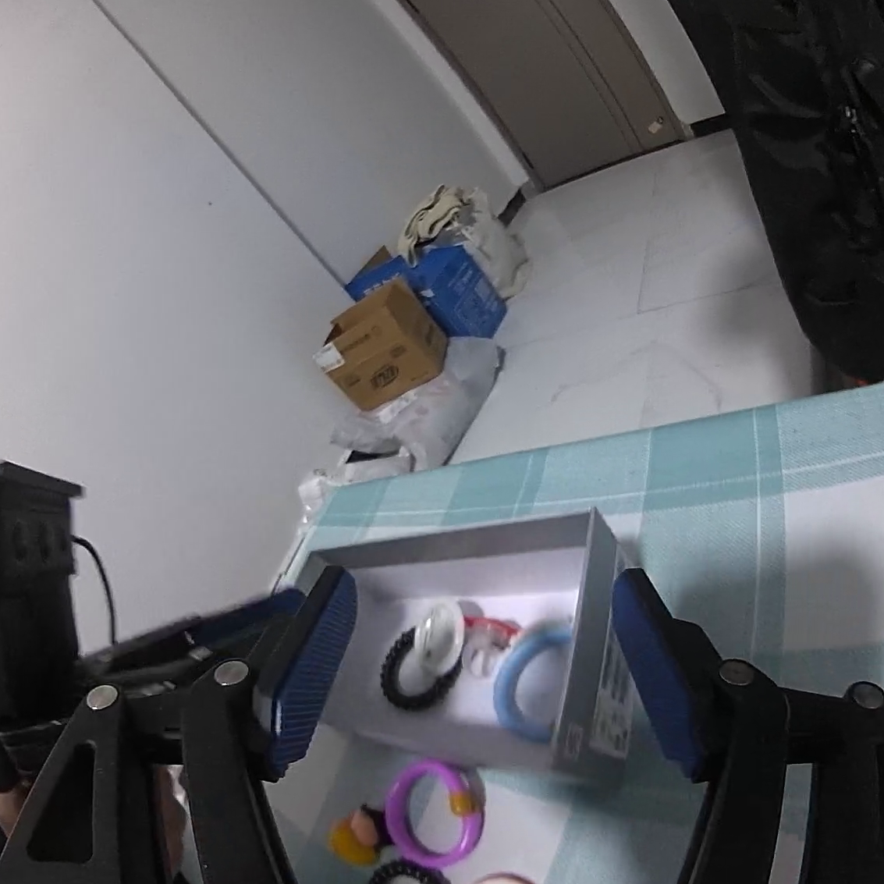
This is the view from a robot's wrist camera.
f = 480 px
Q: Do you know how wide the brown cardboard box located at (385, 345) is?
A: 29.3 cm
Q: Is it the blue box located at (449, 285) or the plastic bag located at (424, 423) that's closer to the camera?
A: the plastic bag
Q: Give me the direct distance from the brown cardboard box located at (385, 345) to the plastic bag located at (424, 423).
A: 21.3 cm
